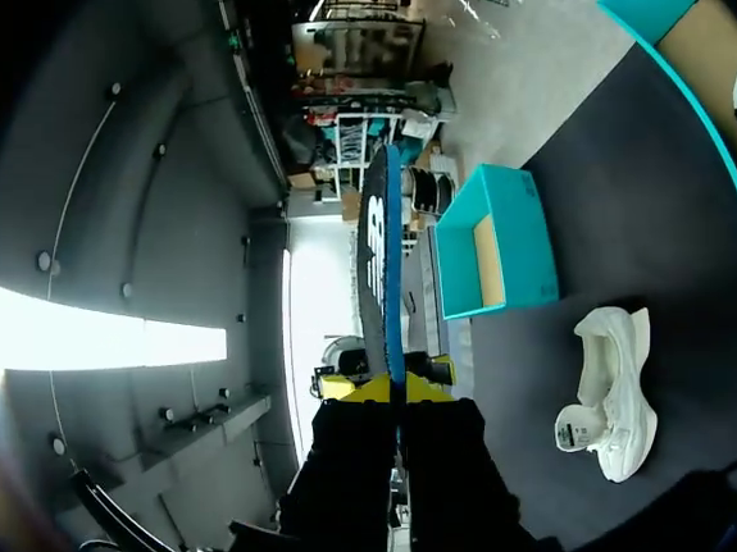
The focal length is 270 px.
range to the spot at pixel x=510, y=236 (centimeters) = 45.5
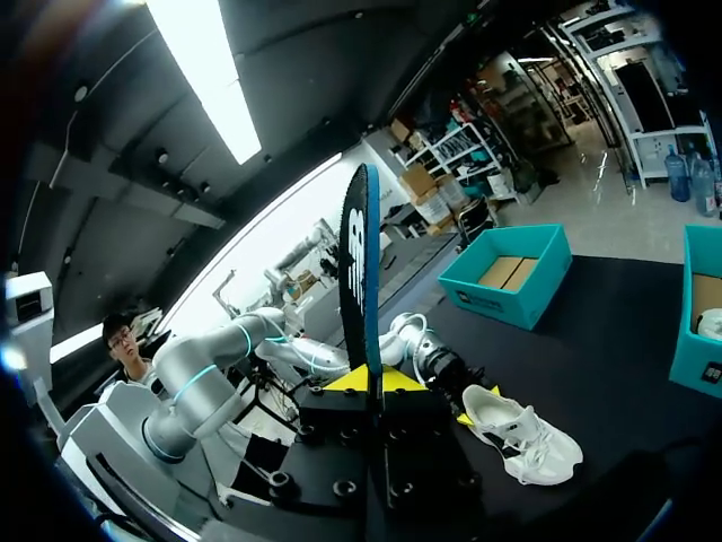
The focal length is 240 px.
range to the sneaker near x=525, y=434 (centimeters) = 25.2
